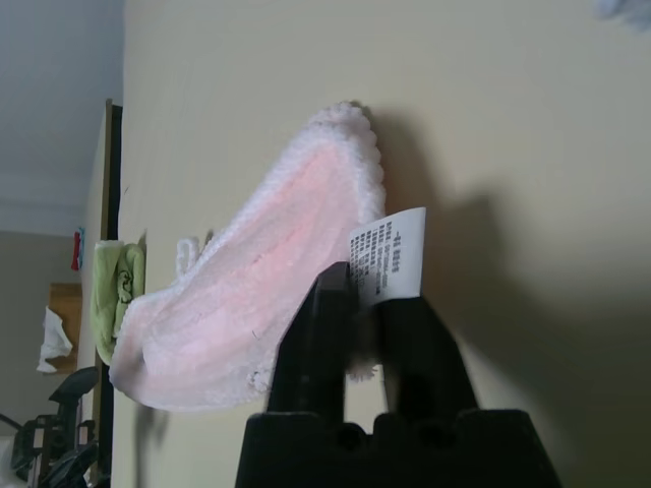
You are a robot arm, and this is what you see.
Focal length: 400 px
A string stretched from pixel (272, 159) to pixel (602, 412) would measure 20.3 cm.
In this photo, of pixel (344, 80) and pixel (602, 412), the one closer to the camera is pixel (602, 412).
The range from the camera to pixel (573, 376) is 9.4 cm.
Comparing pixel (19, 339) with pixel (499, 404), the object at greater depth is pixel (19, 339).
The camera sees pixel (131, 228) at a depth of 69.4 cm.
